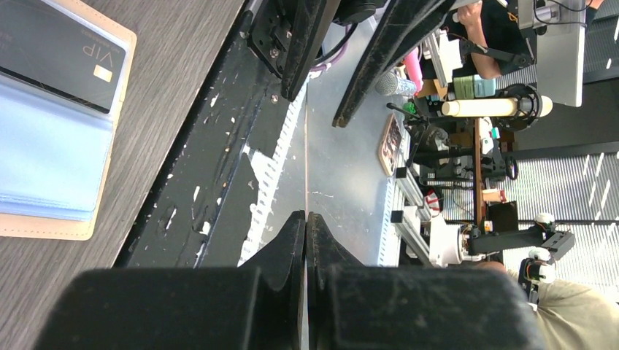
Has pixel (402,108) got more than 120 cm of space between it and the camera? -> no
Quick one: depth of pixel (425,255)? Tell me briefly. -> 84.0 cm or so.
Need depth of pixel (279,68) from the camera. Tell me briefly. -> 38.4 cm or so.
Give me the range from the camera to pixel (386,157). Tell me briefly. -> Approximately 68.2 cm.
